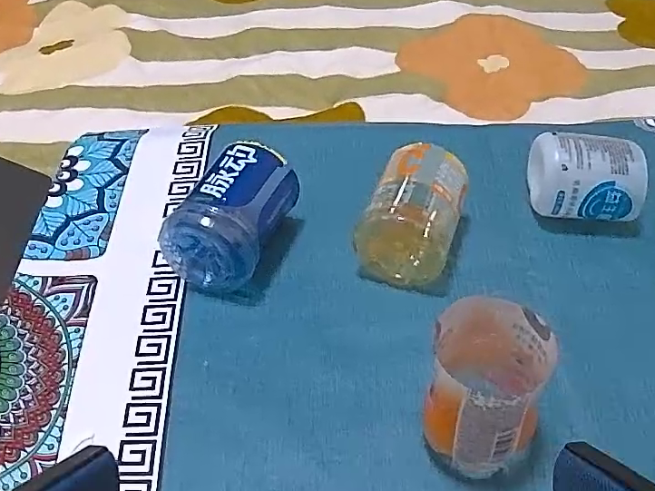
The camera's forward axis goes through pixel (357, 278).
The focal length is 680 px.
Report x, y, z in cm for the orange-labelled cup, relative to the camera, with axes x right, y down, z forward. (6.7, 3.9, 28.8)
